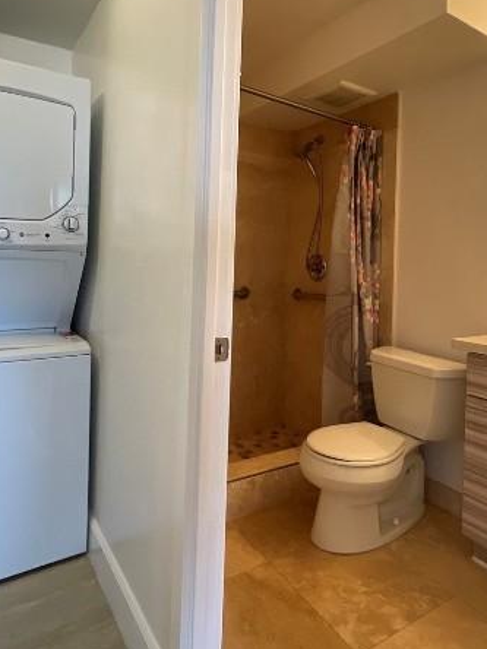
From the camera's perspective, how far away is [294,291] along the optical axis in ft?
9.44

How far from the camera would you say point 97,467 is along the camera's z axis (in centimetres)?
183

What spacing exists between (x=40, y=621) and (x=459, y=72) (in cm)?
274

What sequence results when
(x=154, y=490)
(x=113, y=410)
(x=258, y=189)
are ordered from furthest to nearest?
(x=258, y=189) > (x=113, y=410) > (x=154, y=490)

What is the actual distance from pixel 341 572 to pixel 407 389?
77 centimetres

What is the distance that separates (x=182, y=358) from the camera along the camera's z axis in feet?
3.50

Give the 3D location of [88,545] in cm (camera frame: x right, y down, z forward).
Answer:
(-61, 85, 188)

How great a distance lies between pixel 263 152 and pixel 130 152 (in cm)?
152

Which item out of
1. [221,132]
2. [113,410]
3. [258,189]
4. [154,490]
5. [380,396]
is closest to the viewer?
[221,132]

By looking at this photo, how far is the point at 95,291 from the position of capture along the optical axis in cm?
181

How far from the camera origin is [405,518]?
2.02m

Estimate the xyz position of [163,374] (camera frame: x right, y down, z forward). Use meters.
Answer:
(-0.22, 0.12, 1.21)

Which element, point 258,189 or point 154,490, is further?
point 258,189

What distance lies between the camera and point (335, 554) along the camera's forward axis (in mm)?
1843

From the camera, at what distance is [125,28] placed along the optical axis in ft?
4.60

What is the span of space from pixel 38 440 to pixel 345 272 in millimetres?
1623

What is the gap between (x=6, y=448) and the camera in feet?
5.43

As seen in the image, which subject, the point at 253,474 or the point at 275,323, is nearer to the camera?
the point at 253,474

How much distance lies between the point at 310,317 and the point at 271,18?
176cm

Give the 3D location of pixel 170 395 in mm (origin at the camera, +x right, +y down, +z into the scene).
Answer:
(-187, 168, 1158)

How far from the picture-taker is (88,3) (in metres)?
1.70

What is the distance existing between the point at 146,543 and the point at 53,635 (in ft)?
1.56

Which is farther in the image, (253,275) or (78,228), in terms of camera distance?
(253,275)
